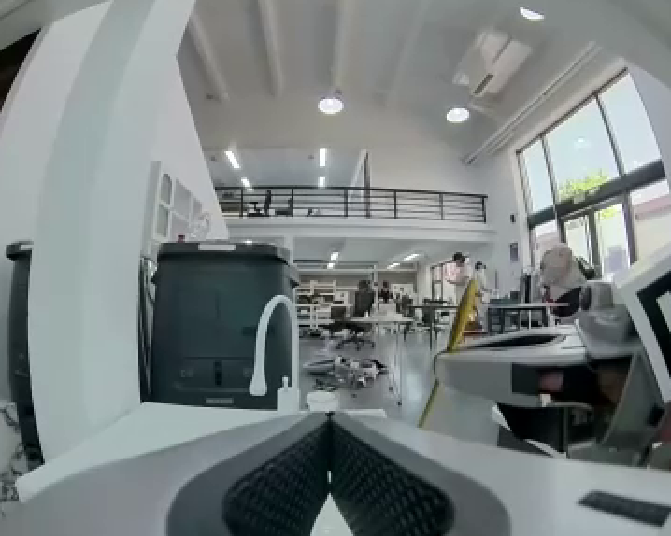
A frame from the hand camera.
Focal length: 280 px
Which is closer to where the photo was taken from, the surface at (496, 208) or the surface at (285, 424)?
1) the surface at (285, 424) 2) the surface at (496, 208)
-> 1
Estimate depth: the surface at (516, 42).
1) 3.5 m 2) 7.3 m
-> 1
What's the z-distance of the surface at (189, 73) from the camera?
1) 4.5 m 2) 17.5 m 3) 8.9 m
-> 1
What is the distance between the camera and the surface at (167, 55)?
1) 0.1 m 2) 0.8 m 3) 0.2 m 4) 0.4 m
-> 2
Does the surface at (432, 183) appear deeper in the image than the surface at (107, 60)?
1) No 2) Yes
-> 2
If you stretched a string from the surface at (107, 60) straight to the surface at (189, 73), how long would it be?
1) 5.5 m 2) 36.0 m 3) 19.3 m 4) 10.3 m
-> 1
